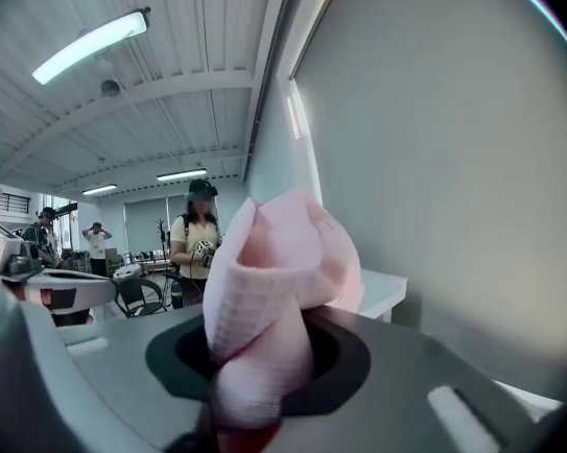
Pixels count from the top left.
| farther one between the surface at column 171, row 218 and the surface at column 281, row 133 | the surface at column 171, row 218 |
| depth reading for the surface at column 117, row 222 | 3.11m |
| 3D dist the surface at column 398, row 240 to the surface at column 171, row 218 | 4.63m |
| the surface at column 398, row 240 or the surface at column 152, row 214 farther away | the surface at column 152, row 214 |
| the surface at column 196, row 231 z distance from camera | 1.01m |
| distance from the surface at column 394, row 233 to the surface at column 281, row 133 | 1.37m |
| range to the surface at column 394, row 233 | 0.68m |
